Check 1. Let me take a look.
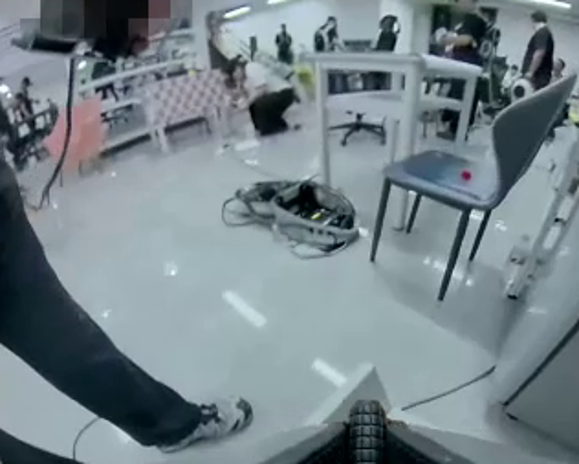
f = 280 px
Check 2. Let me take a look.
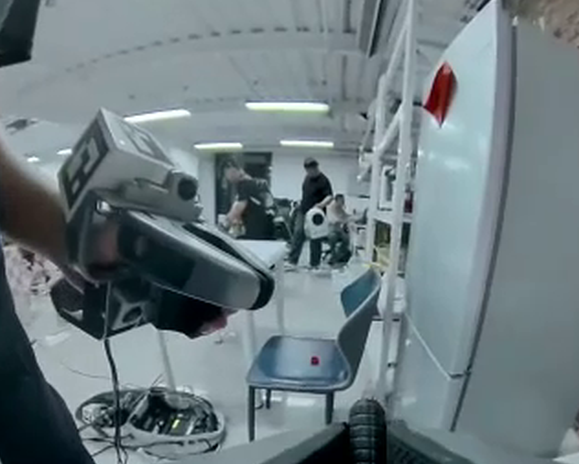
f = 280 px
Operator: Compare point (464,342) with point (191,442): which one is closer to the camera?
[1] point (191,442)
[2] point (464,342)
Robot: [2] point (464,342)
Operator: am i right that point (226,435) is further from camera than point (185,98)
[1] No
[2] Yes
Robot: [1] No
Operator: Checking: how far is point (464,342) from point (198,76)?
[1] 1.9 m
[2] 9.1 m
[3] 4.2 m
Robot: [3] 4.2 m
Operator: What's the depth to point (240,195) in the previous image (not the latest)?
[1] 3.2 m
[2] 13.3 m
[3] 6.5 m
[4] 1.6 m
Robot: [4] 1.6 m
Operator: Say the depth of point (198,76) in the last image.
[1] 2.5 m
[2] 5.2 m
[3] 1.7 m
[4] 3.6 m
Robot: [4] 3.6 m
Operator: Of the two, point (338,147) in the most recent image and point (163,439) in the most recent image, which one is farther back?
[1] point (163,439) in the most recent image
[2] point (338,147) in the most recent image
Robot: [2] point (338,147) in the most recent image
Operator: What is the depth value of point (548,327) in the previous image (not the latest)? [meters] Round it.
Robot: 0.3 m
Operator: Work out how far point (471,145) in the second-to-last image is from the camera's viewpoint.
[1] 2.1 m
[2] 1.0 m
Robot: [1] 2.1 m
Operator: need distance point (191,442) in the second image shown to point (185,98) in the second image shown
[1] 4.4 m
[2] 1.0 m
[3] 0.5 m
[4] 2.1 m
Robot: [1] 4.4 m
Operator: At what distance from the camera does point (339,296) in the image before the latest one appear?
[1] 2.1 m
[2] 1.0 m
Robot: [2] 1.0 m
